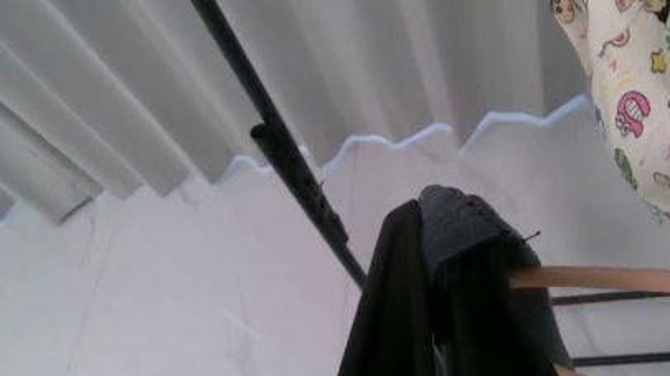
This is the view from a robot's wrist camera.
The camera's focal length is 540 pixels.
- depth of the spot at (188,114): 149.7 cm.
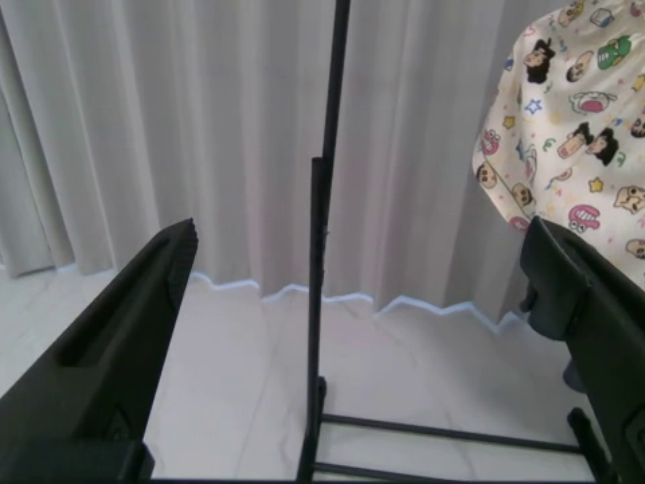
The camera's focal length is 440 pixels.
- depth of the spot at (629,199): 61.9 cm.
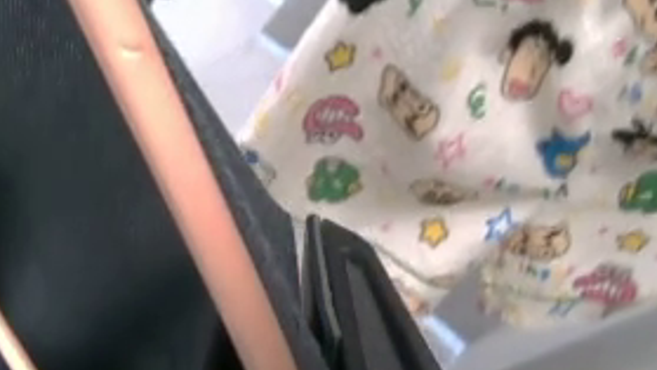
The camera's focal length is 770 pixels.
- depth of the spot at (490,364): 132.4 cm.
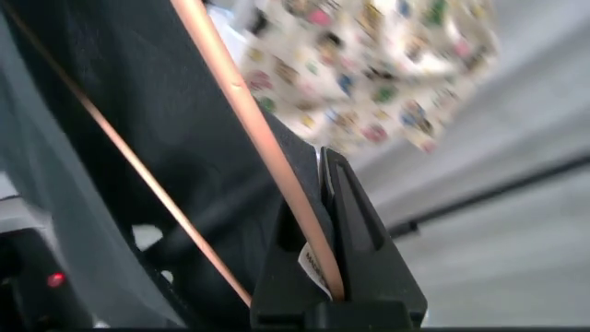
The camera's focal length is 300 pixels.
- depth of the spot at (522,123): 84.5 cm.
